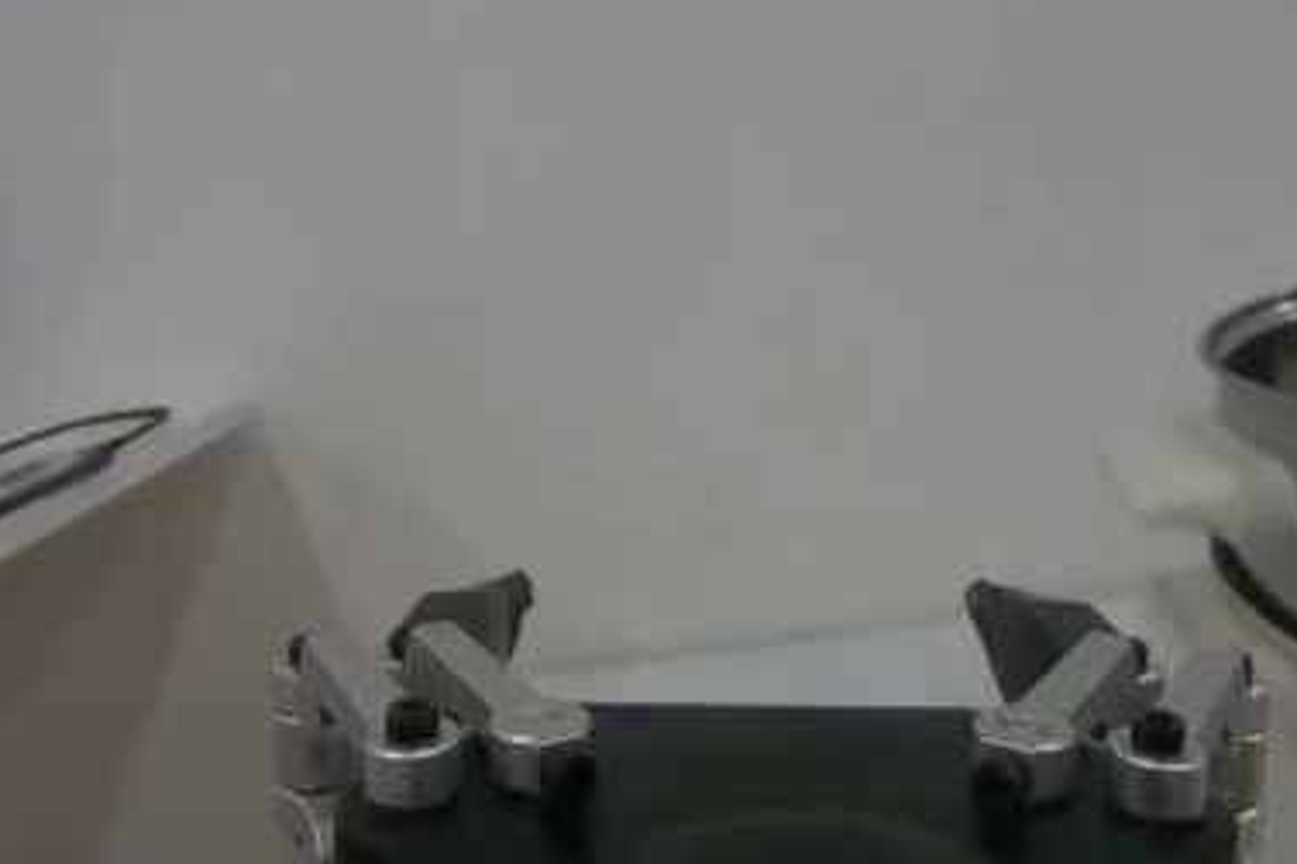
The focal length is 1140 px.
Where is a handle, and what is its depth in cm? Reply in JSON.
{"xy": [1198, 480], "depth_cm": 34.4}
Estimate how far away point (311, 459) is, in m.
0.723
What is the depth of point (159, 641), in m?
0.749
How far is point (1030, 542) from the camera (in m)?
0.698
